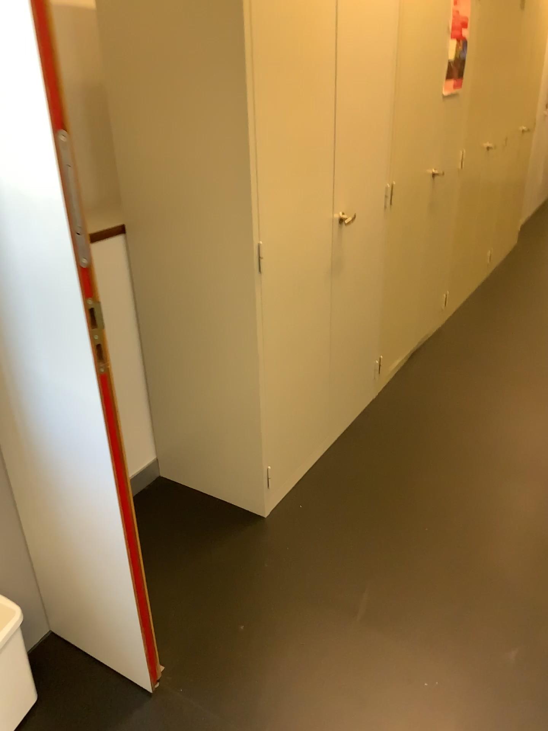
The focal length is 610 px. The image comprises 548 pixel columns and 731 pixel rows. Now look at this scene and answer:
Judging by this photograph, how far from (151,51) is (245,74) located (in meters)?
0.30

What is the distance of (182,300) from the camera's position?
1.98m

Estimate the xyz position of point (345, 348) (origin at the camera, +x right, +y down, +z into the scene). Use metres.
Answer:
(0.30, -0.04, 2.49)

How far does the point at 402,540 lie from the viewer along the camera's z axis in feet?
6.71

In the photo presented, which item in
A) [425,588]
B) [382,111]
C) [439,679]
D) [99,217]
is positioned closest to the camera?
[439,679]

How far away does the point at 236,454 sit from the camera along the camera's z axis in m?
2.12

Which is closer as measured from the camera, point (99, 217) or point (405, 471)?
point (99, 217)

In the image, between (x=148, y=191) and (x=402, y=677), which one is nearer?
(x=402, y=677)

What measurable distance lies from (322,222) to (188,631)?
136 centimetres

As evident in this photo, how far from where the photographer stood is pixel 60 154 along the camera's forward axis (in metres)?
1.00

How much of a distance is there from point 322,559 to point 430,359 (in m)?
1.59

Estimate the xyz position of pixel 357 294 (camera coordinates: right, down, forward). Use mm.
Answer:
(341, -258, 2473)

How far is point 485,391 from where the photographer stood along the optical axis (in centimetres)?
293

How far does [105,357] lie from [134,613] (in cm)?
68

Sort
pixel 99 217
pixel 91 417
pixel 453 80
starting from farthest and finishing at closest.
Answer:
pixel 453 80
pixel 99 217
pixel 91 417

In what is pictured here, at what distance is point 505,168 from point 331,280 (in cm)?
285

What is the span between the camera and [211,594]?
6.10 ft

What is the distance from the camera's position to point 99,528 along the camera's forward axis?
139 centimetres

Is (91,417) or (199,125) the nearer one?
(91,417)

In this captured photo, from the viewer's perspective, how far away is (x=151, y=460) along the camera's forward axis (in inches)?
93.6

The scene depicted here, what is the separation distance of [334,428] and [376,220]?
88 cm

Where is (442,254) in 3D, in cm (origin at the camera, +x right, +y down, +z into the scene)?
(96, -58, 343)

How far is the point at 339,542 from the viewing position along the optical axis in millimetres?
2045
